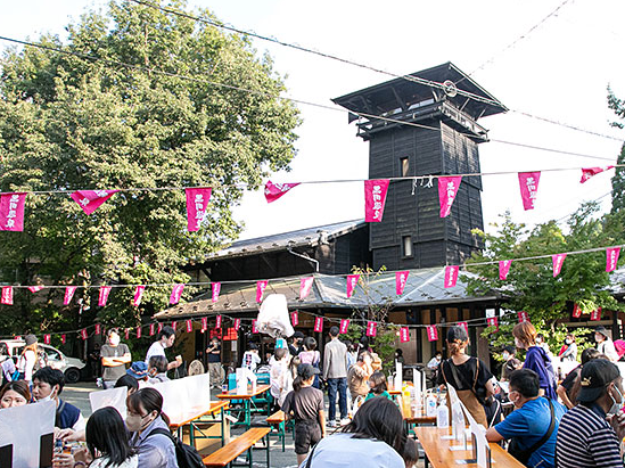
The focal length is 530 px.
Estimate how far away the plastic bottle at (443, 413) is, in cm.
564.1
